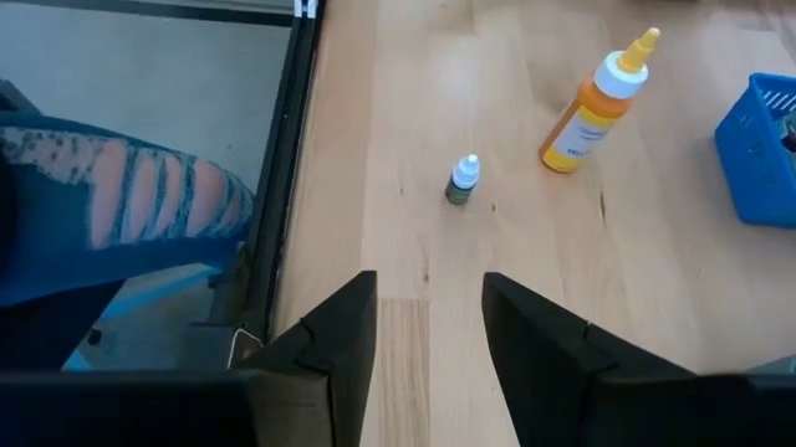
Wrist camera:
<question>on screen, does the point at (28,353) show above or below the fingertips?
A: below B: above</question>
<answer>A</answer>
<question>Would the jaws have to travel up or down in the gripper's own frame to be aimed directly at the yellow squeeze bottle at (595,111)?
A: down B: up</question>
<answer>B</answer>
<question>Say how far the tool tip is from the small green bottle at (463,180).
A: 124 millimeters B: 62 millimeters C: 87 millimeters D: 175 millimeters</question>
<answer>D</answer>
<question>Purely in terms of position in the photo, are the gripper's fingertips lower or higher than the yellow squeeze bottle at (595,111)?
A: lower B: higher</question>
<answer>A</answer>
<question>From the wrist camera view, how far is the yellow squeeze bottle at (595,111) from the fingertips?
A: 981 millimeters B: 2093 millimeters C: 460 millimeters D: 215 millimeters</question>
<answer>D</answer>
